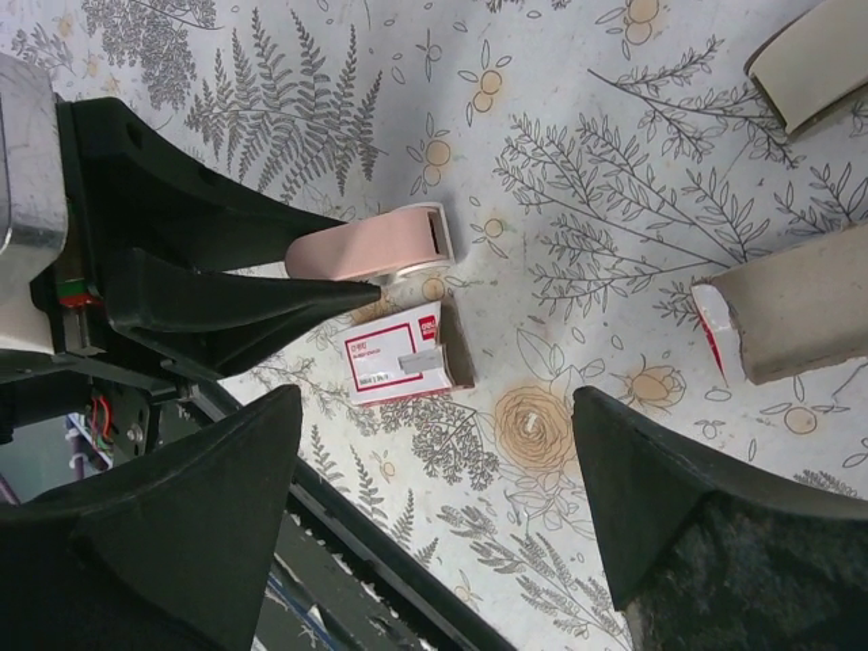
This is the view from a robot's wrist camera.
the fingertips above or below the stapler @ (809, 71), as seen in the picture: Below.
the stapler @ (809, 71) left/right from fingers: Right: 10 cm.
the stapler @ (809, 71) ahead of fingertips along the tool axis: 6 cm.
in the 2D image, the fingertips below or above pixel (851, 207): Below.
